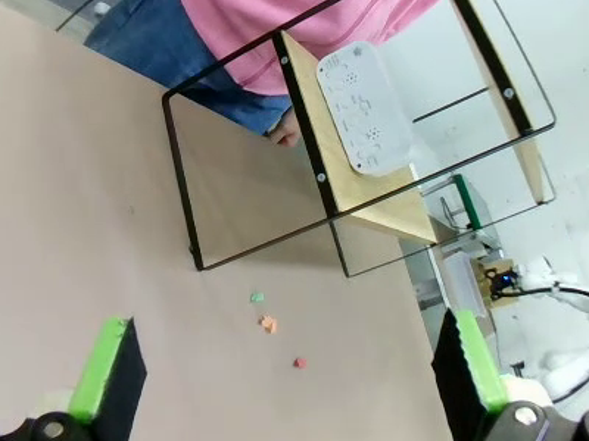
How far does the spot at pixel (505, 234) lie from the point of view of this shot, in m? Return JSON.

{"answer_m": 3.903}

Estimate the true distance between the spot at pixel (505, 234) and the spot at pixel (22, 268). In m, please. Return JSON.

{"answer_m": 4.010}

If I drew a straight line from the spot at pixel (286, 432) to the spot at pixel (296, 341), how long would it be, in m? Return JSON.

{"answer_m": 0.130}

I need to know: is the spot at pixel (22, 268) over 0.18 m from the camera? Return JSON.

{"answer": true}

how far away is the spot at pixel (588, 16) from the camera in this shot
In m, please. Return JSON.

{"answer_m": 2.941}

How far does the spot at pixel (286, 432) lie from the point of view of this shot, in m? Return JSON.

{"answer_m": 0.535}

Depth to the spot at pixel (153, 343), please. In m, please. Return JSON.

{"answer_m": 0.418}

